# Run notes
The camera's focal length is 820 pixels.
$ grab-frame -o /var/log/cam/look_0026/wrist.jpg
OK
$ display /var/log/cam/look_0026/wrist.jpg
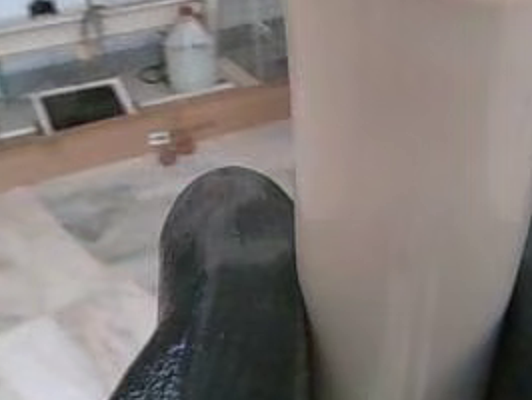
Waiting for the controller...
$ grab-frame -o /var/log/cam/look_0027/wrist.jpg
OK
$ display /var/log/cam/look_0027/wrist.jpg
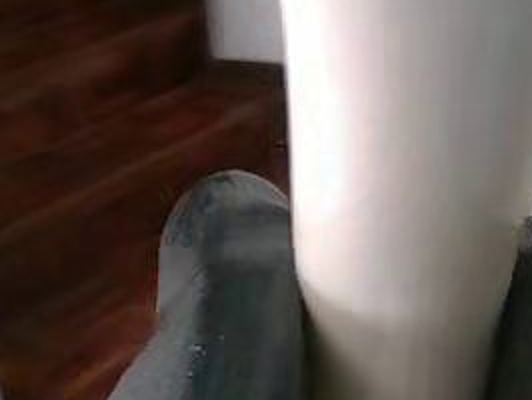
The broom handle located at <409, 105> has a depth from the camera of fifty-nine millimetres.
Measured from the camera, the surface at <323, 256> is seventy millimetres away.
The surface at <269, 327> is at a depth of seventy-one millimetres.
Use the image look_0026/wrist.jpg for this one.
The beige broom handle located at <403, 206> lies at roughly sixty-four millimetres from the camera.
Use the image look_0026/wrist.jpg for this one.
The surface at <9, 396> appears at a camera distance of one thousand two hundred sixty-two millimetres.
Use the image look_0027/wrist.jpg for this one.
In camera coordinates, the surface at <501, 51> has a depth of fifty-seven millimetres.
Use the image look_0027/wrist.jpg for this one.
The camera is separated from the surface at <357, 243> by sixty-seven millimetres.
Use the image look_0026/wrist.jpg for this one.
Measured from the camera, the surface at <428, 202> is sixty-four millimetres away.
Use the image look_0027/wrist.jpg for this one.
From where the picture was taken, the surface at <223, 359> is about sixty-eight millimetres away.
